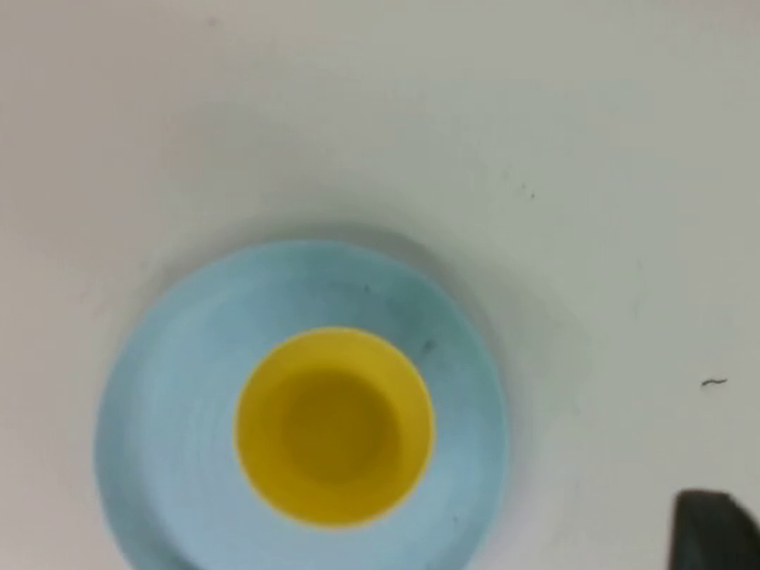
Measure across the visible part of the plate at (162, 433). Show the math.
Actual size ≈ 19.4 cm
Opposite edges: (96, 441), (506, 441)
Apparent size = 506 − 96 = 410 px
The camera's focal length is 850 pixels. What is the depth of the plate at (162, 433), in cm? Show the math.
Distance = focal length × actual size / apparent size = 850 × 19.4 / 410 = 40.2 cm
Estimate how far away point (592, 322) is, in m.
0.431
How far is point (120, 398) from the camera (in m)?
0.404
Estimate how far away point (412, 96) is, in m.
0.432
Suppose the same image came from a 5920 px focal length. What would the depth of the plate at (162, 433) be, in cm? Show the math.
Distance = focal length × actual size / apparent size = 5920 × 19.4 / 410 = 280.1 cm
